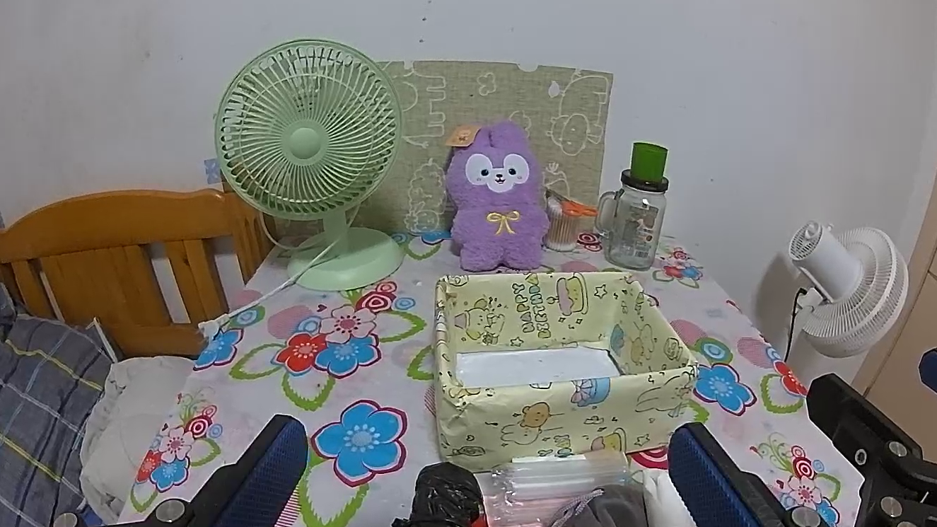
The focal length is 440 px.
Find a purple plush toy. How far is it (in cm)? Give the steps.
Pixel: (493, 181)
Edges: (454, 202), (542, 192)
Span in pixels = sqrt((542 - 454)^2 + (202 - 192)^2) = 89 px
True span: about 12.8 cm
Distance from the camera = focal length * true span / span in pixels = 440 * 12.8 / 89 = 63.3 cm
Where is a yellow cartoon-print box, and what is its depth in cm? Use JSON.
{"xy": [486, 426], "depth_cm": 29.3}
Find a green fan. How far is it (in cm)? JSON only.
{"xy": [309, 120], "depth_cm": 40.4}
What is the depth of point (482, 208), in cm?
59.5
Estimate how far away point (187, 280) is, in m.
0.693
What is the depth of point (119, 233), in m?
0.615
